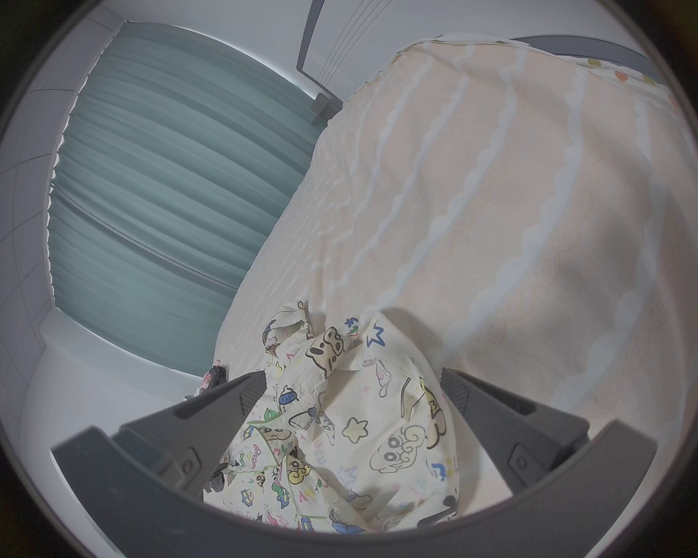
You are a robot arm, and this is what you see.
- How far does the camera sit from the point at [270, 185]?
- 129 centimetres
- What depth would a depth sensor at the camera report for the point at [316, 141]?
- 125 centimetres
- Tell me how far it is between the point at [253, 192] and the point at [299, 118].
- 66 centimetres
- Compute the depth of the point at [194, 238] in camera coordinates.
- 125 centimetres
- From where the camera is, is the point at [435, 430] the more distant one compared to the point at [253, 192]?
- No
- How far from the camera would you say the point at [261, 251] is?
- 110 centimetres
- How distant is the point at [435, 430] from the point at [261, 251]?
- 120 centimetres
